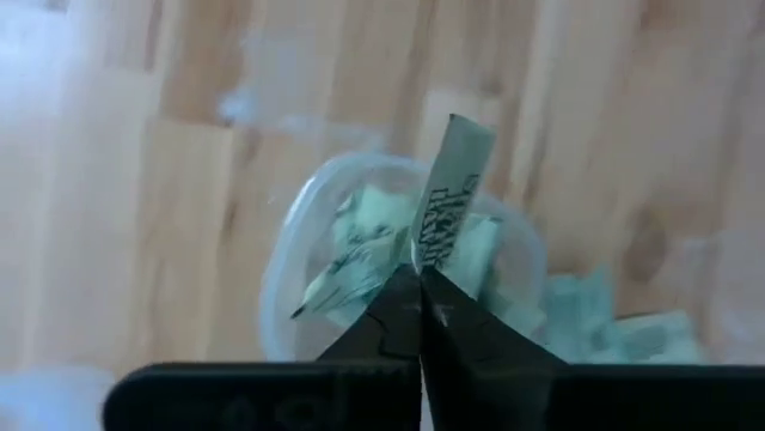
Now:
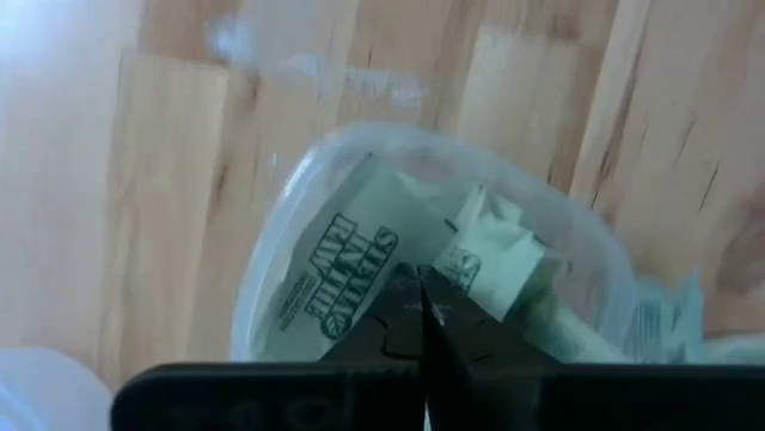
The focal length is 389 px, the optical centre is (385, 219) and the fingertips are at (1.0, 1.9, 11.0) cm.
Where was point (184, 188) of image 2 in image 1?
[200, 224]
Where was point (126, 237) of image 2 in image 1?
[151, 269]
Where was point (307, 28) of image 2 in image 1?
[296, 95]
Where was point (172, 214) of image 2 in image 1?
[191, 246]
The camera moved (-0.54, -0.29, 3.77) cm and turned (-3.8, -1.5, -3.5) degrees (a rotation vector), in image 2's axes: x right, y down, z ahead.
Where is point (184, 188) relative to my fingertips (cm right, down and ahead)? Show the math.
Same point in image 1: (200, 224)
Lens distortion: small
Without the rotation = (200, 224) rotated by (3.8, 1.5, 3.5) degrees = (213, 187)
Shift in x = 213 - 184 = 29 px
Pixels from centre = 213 - 385 = -172 px
Depth = (focal length * move right - pixels from centre * move ahead) / shift = (389 * (-0.54) - (-172) * 3.77) / 29 = (-210.06 - (-648.44)) / 29 = 438.38 / 29 = 15.1 cm
Right of the camera = (x - centre x) * depth / focal length = (184 - 385) * 15.1 / 389 = -7.8 cm
Down from the camera = (y - centre y) * depth / focal length = (188 - 219) * 15.1 / 389 = -1.2 cm
Offset = (right, down, depth) - fingertips = (-7.8, -1.2, 15.1) - (1.0, 1.9, 11.0) = (-8.8, -3.1, 4.1) cm
Between the fingers? no
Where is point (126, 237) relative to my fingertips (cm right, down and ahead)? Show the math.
Same point in image 1: (151, 269)
Lens distortion: small
Without the rotation = (151, 269) rotated by (3.8, 1.5, 3.5) degrees = (164, 229)
Shift in x = 164 - 126 = 38 px
Pixels from centre = 164 - 385 = -221 px
Depth = (focal length * move right - pixels from centre * move ahead) / shift = (389 * (-0.54) - (-221) * 3.77) / 38 = (-210.06 - (-833.17)) / 38 = 623.11 / 38 = 16.4 cm
Right of the camera ~ -11.1 cm
Down from the camera ~ 0.8 cm
Offset = (right, down, depth) - fingertips = (-11.1, 0.8, 16.4) - (1.0, 1.9, 11.0) = (-12.1, -1.1, 5.4) cm
Between the fingers? no
